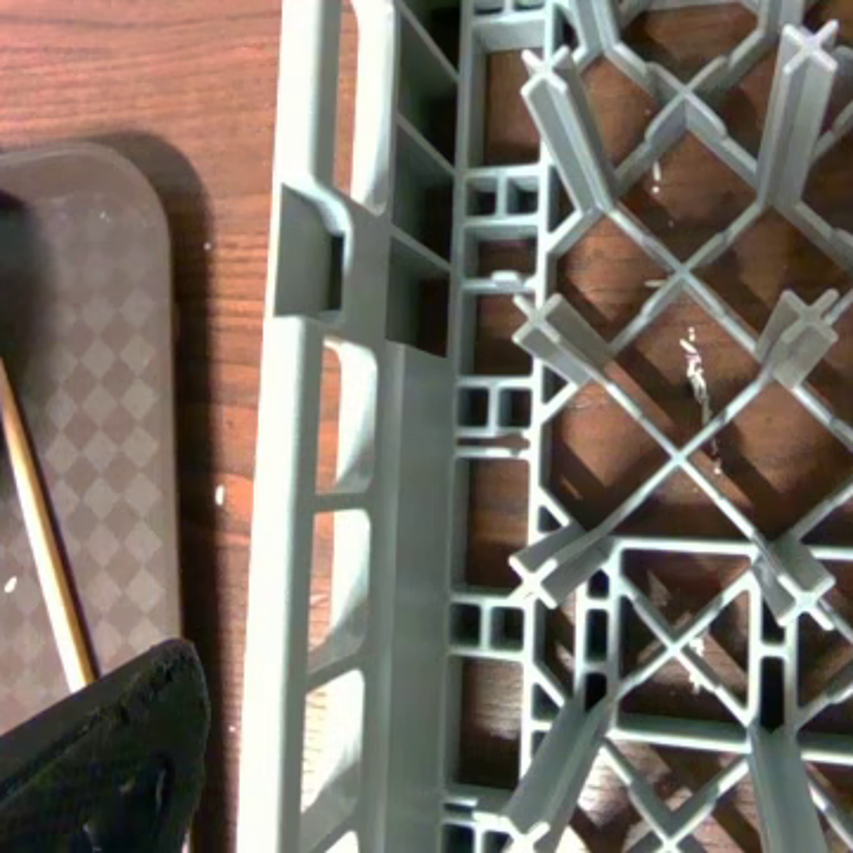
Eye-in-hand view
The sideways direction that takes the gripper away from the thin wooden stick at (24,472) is right.
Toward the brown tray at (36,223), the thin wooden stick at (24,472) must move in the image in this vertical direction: up.
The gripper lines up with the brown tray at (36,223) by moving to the left.
